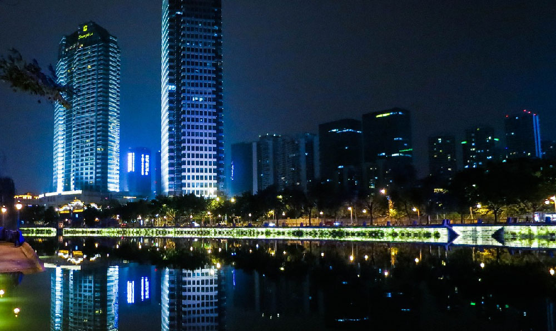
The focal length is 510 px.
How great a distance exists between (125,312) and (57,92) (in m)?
5.95

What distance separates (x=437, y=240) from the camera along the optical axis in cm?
5097

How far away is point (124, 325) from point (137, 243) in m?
50.5

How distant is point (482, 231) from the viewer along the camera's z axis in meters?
57.2

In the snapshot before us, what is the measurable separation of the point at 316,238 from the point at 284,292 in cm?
4884

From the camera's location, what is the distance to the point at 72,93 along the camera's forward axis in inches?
442

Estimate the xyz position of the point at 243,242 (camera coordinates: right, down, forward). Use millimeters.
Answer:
(-3892, 8656, 57438)

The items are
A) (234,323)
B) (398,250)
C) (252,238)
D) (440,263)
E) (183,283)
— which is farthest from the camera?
(252,238)

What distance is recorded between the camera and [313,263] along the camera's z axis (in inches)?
1057

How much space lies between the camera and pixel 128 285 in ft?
61.6

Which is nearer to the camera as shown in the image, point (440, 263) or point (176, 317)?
point (176, 317)

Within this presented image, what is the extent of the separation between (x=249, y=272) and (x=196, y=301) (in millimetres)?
8474

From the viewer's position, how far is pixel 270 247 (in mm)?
45156

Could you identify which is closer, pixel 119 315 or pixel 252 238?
pixel 119 315

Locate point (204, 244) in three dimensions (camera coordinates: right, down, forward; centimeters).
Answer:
(-786, 849, 5516)

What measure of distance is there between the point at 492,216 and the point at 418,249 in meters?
47.4

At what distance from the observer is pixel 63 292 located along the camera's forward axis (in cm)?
1686

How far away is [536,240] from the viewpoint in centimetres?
4419

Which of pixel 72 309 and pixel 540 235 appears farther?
pixel 540 235

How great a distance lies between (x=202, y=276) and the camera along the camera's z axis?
71.3 ft

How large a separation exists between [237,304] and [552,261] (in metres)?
17.3

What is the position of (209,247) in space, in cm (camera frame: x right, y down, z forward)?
(-647, 776, 4869)

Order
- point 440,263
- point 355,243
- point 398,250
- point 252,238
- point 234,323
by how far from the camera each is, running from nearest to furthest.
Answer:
point 234,323 < point 440,263 < point 398,250 < point 355,243 < point 252,238
